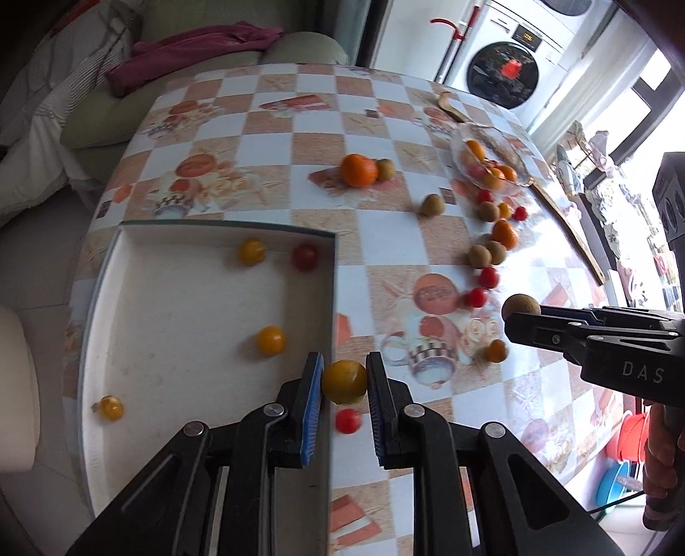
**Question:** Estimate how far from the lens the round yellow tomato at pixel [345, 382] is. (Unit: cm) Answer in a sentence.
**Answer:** The camera's distance to the round yellow tomato at pixel [345, 382] comes out to 10.8 centimeters.

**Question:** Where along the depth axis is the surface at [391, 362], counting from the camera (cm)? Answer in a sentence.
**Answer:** The camera depth at the surface at [391, 362] is 21.1 centimeters.

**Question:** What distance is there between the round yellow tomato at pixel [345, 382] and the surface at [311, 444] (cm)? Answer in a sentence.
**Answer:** From the round yellow tomato at pixel [345, 382] to the surface at [311, 444] it is 3.6 centimeters.

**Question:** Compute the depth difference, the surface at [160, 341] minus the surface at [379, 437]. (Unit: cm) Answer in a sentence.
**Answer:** The offset in depth of the surface at [160, 341] relative to the surface at [379, 437] is 10.2 centimeters.

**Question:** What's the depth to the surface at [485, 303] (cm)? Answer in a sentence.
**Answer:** The distance between the lens and the surface at [485, 303] is 23.4 centimeters.

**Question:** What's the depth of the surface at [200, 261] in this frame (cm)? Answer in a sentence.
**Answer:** The z-distance from the camera to the surface at [200, 261] is 20.6 centimeters.

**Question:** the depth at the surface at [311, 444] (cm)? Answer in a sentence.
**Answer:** In camera coordinates, the surface at [311, 444] has a depth of 7.5 centimeters.

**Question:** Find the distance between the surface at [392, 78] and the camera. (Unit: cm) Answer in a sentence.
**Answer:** The image puts the surface at [392, 78] at a depth of 37.6 centimeters.

